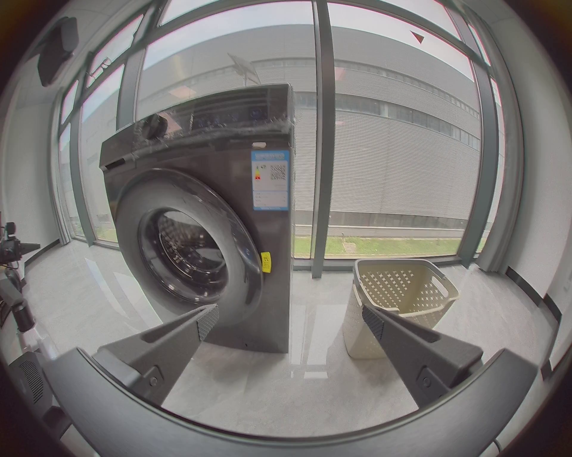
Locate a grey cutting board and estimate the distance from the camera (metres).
I can't spot any grey cutting board.
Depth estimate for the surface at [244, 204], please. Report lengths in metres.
I'd say 0.293m.
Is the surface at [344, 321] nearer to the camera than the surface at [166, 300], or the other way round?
It looks like the surface at [166, 300] is nearer.
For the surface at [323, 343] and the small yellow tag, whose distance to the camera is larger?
The more distant is the surface at [323, 343].
